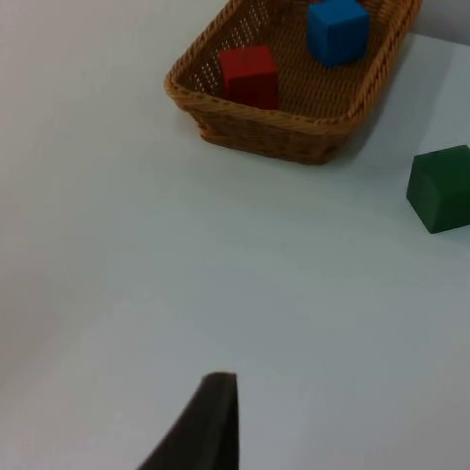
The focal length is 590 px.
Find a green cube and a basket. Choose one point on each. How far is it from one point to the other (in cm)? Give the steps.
Green cube: pixel (451, 185), depth ≈ 48.4 cm
Basket: pixel (325, 103), depth ≈ 62.1 cm
Offset across the image ≈ 13.3 cm
Depth offset = 62.1 − 48.4 = 13.7 cm
Distance = √(offset across the image² + depth offset²) = √(13.3² + 13.7²) = 19.1 cm
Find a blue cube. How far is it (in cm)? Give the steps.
Location: (338, 23)
Edge pixels: (307, 33), (367, 33)
Apparent span = 367 − 307 = 60 px
Real span ≈ 6.5 cm
Distance = focal length × real span ÷ apparent span = 590 × 6.5 ÷ 60 = 63.9 cm
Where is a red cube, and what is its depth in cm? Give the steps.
Location: (249, 68)
Edge pixels: (223, 77), (277, 77)
Apparent span = 277 − 223 = 54 px
Real span ≈ 5.2 cm
Distance = focal length × real span ÷ apparent span = 590 × 5.2 ÷ 54 = 56.8 cm
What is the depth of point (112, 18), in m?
0.770
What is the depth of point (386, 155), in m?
0.584
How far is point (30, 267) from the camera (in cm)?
50.4
